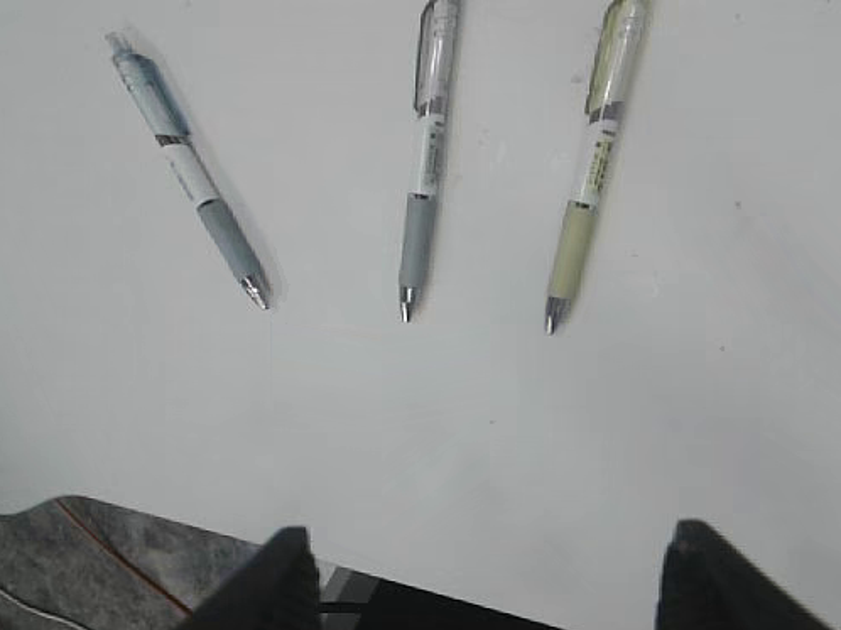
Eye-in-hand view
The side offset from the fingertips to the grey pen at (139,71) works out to 15.5 centimetres to the left.
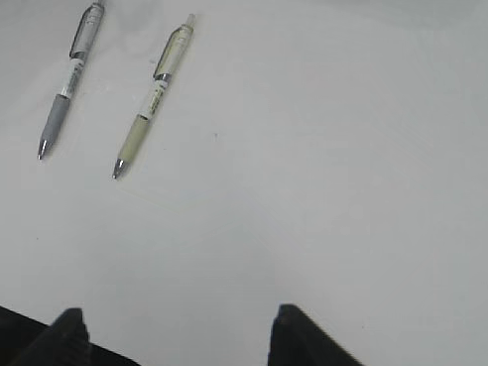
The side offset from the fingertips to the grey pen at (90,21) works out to 6.5 centimetres to the left.
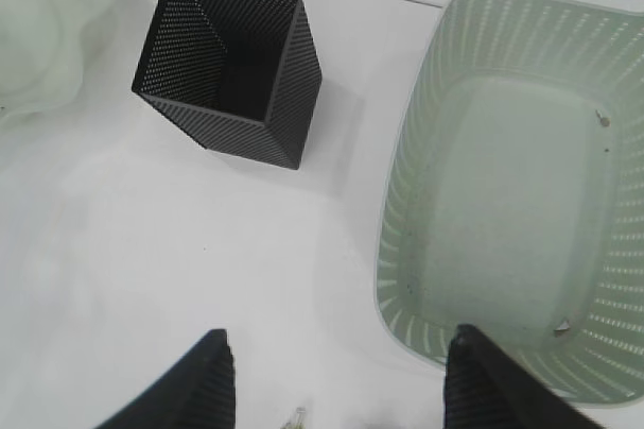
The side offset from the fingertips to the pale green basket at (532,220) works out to 13.3 centimetres to the right.
